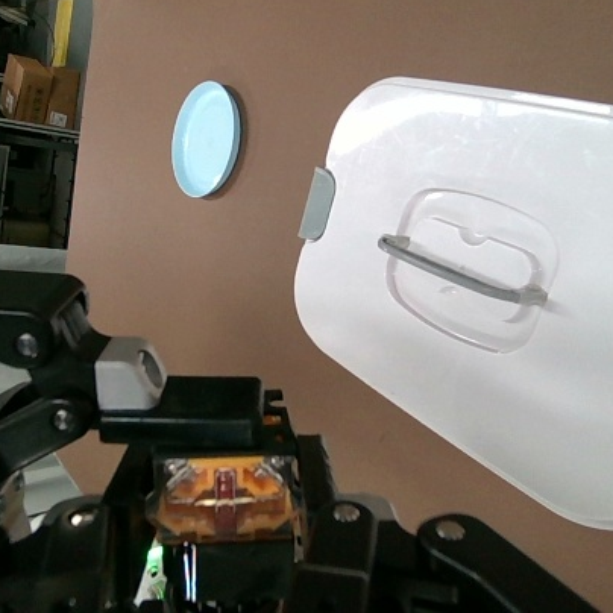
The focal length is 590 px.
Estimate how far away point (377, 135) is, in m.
0.475
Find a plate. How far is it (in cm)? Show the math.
Location: (207, 135)
Opposite edges: (206, 82), (206, 194)
Size in pixels = 194 - 82 = 112 px
Real size ≈ 18.5 cm
Depth = focal length * real size / size in pixels = 590 * 18.5 / 112 = 97.5 cm
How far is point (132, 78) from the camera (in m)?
1.220
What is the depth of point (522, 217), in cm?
37.9
